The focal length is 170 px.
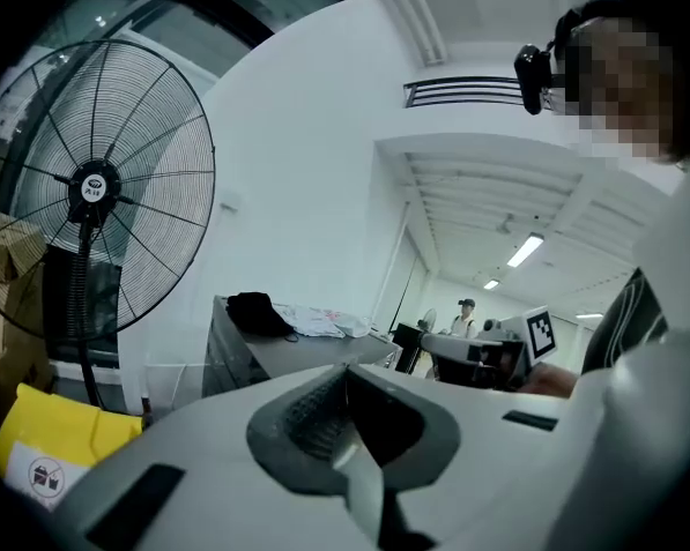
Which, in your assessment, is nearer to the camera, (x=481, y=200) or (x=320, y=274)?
(x=320, y=274)

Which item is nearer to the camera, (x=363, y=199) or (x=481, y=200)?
(x=363, y=199)

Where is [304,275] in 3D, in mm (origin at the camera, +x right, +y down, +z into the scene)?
(-291, 0, 1232)

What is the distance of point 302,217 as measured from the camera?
1086 mm

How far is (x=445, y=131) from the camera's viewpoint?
3.460 ft

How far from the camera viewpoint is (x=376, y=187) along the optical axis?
1652 mm

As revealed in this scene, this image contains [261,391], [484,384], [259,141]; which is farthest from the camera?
[259,141]

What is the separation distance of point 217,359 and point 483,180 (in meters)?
2.679

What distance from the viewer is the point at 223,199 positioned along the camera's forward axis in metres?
0.694

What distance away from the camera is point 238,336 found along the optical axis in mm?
367

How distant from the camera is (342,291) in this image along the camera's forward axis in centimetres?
166.1

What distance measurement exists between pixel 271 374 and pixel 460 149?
1898mm

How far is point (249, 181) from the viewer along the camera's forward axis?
763 millimetres

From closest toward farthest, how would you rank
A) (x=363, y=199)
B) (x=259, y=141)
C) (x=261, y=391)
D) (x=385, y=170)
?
1. (x=261, y=391)
2. (x=259, y=141)
3. (x=363, y=199)
4. (x=385, y=170)

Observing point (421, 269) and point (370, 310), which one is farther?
point (421, 269)

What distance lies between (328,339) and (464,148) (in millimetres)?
1759

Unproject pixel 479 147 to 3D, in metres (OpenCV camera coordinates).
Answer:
(1.093, -1.052, 1.020)

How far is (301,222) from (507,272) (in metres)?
4.628

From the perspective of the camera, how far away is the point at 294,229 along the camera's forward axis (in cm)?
106.4

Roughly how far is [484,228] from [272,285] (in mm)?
3170

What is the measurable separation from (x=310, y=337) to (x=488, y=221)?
302.6 cm

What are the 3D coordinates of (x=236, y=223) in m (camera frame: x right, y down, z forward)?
(-0.546, -0.263, 0.777)

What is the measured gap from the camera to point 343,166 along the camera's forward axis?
48.58 inches
